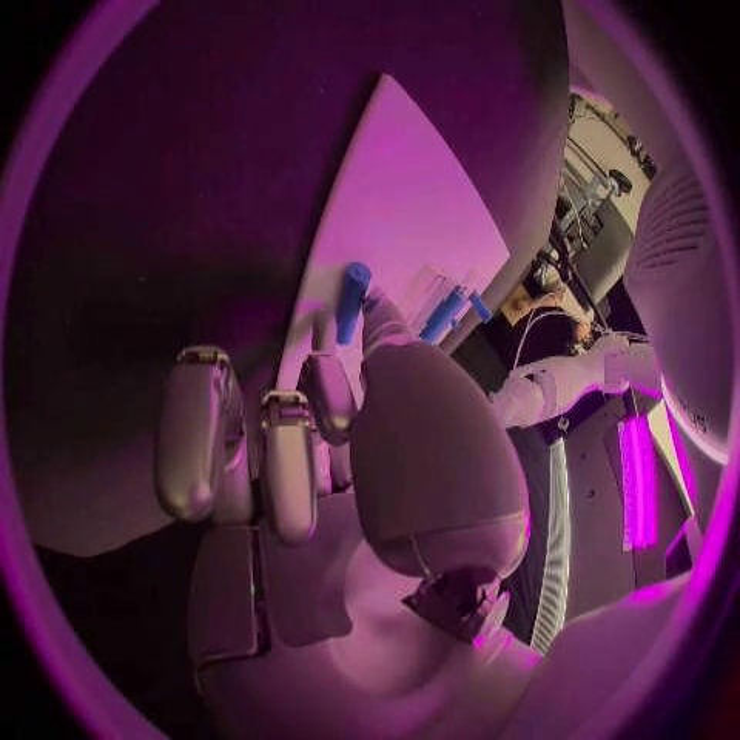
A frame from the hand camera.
From the lens, the point at [512, 395] is about 0.403 meters away.
The depth of the point at [247, 358] is 0.117 meters.
Comparing how far the point at [279, 370] and the point at [269, 318] are from the camera, the nearer is the point at [269, 318].
As the crow flies, the point at [302, 238] to the point at [279, 370] is 0.085 meters.
Measured from the camera, the point at [302, 238] is 0.086 meters away.
The distance between the camera and the point at [441, 201] comes out to 0.117 meters.
Measured in 3D, the distance from the point at [269, 318] to the point at [247, 358] is 0.028 meters.
